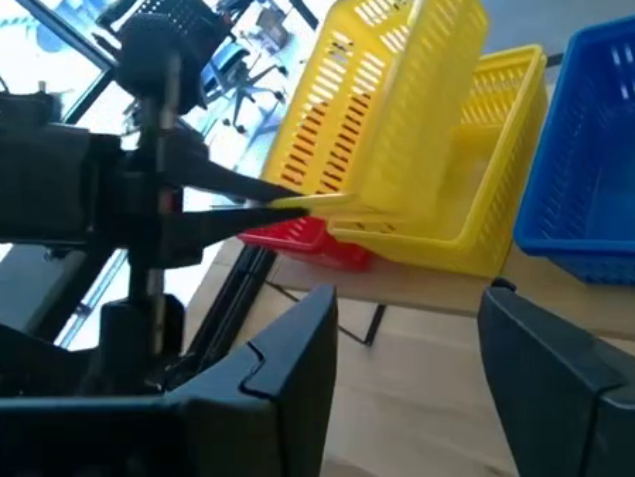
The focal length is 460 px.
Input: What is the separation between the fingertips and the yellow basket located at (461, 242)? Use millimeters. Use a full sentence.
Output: From the fingertips, the distance to the yellow basket located at (461, 242) comes to 141 mm.
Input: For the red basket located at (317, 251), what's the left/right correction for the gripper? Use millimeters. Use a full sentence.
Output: To be in line with the red basket located at (317, 251), the fingertips should slide 50 mm to the left.
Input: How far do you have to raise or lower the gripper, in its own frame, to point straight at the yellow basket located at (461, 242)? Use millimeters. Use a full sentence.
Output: The up/down offset of the yellow basket located at (461, 242) from the tool axis, in the end effector's frame, is 39 mm down.
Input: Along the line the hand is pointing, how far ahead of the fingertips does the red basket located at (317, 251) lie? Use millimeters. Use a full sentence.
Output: Measured along the approach axis, the fingertips are short of the red basket located at (317, 251) by 228 mm.
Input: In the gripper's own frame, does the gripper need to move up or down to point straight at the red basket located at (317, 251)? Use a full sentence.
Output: In gripper coordinates, the vertical direction toward the red basket located at (317, 251) is down.
